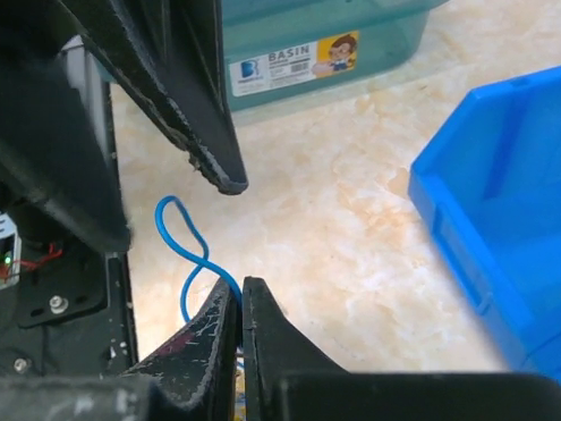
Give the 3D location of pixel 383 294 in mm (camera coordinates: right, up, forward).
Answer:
(75, -61, 360)

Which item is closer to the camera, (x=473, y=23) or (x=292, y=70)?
(x=292, y=70)

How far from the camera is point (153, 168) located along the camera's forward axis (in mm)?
474

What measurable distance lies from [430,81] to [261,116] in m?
0.176

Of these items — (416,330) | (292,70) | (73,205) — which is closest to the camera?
(73,205)

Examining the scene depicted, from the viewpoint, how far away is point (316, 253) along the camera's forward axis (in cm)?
39.0

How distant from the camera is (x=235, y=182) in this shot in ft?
0.439

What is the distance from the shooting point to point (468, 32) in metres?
0.557

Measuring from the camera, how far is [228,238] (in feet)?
1.339

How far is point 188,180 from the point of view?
17.97 inches

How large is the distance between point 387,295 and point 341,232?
2.62 inches

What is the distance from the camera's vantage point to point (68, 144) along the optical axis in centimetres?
16.1

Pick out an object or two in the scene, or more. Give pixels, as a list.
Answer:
- teal basin [322, 11]

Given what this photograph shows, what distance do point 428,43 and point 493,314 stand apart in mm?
355

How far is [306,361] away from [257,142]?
405 mm

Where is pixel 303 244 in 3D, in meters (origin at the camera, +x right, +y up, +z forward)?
(0.018, -0.027, 0.396)

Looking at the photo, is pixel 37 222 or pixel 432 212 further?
pixel 37 222

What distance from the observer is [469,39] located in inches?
21.60
